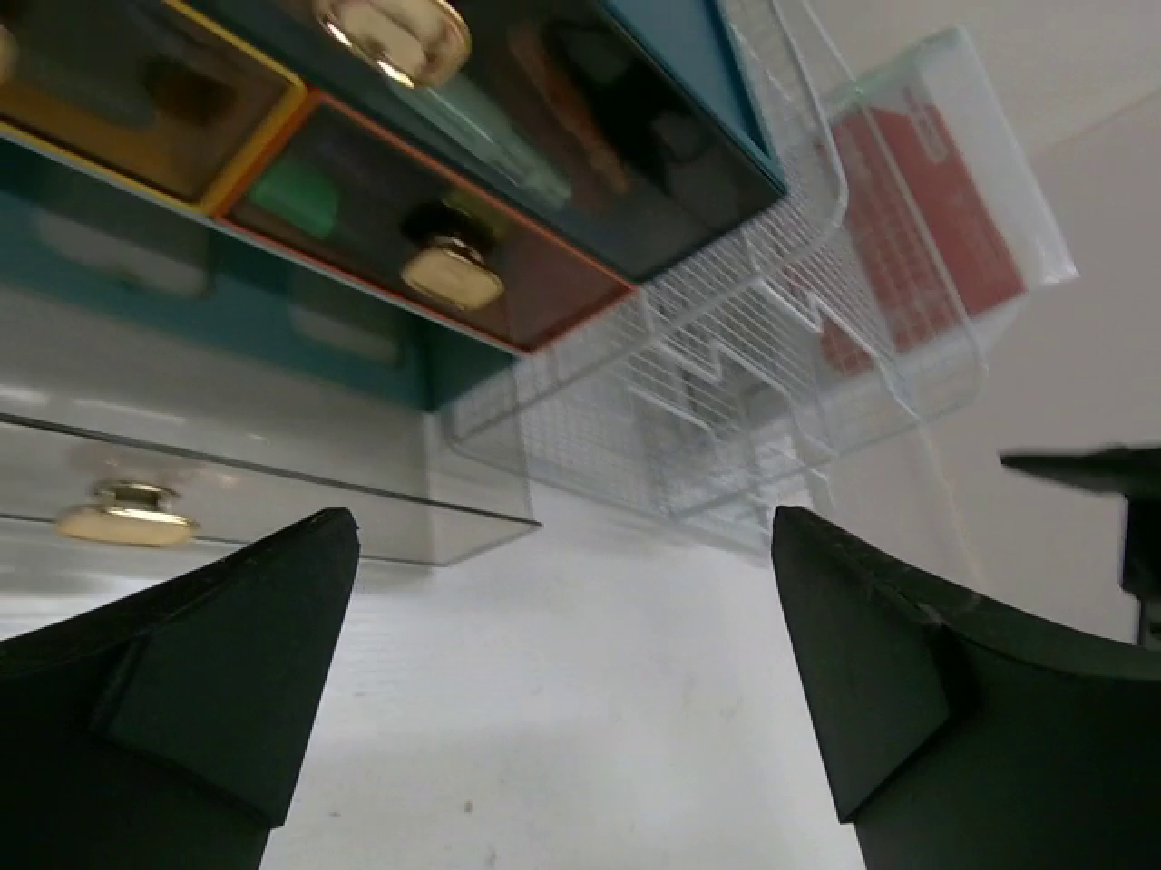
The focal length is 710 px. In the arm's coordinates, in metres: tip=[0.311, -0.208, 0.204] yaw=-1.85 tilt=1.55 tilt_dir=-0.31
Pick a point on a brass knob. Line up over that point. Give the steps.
Brass knob: pixel (131, 512)
Where the gripper would land: (160, 709)
Offset right in the image ≈ -0.044 m
Offset up in the image ≈ 0.042 m
Image right, in the arm's axes = (cos(yaw), sin(yaw)) = (cos(-1.85), sin(-1.85)) = (-0.276, -0.961)
Image up, in the arm's axes = (-sin(yaw), cos(yaw)) = (0.961, -0.276)
Move = offset right × image right + offset up × image up = -0.044 × (-0.276, -0.961) + 0.042 × (0.961, -0.276) = (0.053, 0.031) m
Goal = tip + move = (0.311, -0.208) + (0.053, 0.031) = (0.364, -0.177) m
Length of the move = √(0.053² + 0.031²) = 0.061 m
Lined up before moving (within 0.02 m)? 0.061 ≥ 0.02, so no
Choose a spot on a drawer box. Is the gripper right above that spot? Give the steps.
Drawer box: pixel (138, 91)
Where the gripper would land: (160, 709)
Offset right in the image ≈ -0.103 m
Offset up in the image ≈ 0.127 m
Image right, in the arm's axes = (cos(yaw), sin(yaw)) = (cos(-1.85), sin(-1.85)) = (-0.276, -0.961)
Image up, in the arm's axes = (-sin(yaw), cos(yaw)) = (0.961, -0.276)
Move = offset right × image right + offset up × image up = -0.103 × (-0.276, -0.961) + 0.127 × (0.961, -0.276) = (0.150, 0.064) m
Goal = tip + move = (0.311, -0.208) + (0.150, 0.064) = (0.461, -0.144) m
Length of the move = √(0.150² + 0.064²) = 0.163 m
Lined up (within 0.02 m)? 0.163 ≥ 0.02, so no
